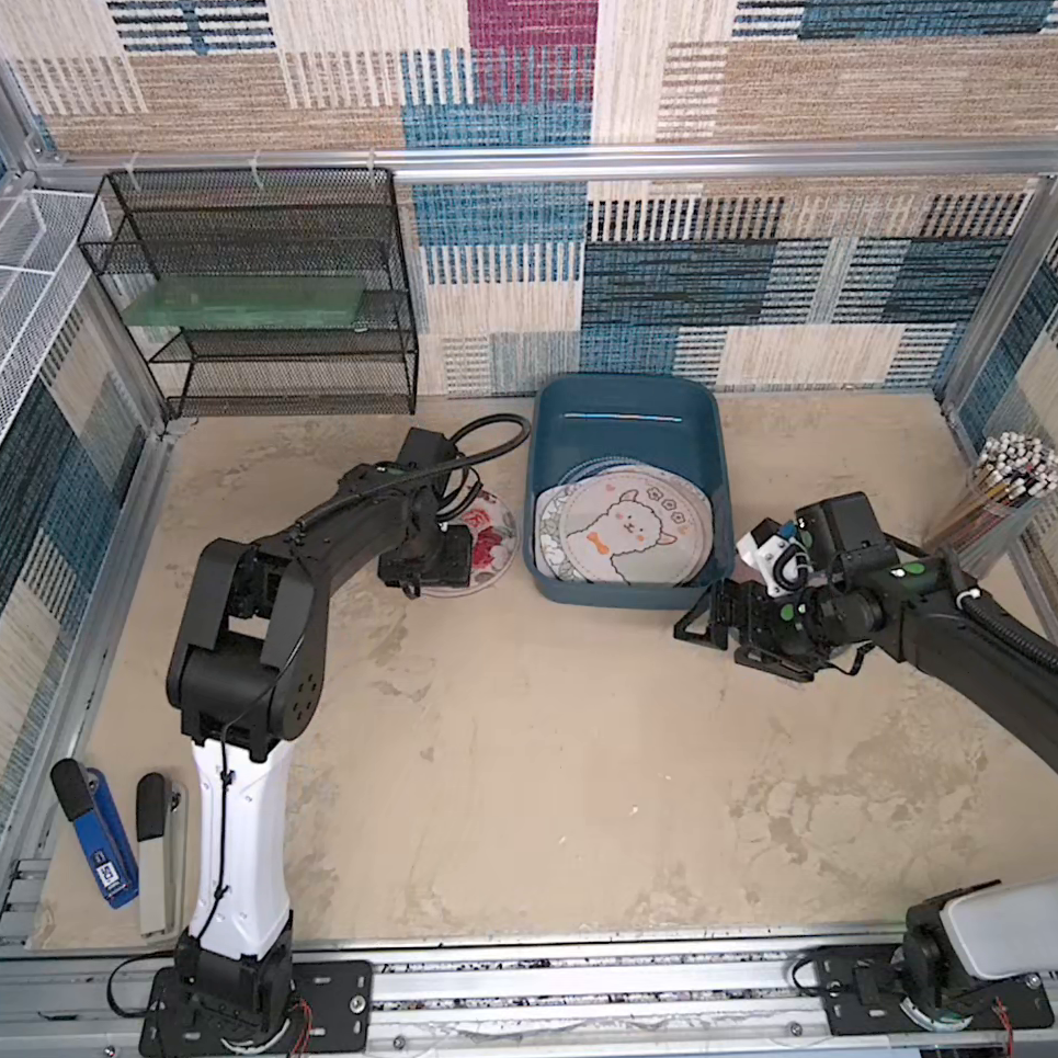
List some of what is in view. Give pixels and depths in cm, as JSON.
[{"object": "clear cup of pencils", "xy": [1015, 470], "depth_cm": 89.9}]
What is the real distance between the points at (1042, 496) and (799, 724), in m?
0.360
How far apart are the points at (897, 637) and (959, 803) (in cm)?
36.7
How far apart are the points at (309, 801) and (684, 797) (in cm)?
39.3
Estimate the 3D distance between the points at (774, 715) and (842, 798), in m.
0.106
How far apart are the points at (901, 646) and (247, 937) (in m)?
0.542
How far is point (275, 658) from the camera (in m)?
0.565
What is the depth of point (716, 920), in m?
0.798
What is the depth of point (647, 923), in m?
0.796
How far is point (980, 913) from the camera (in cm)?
64.9
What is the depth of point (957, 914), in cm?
64.1
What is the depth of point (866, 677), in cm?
75.2
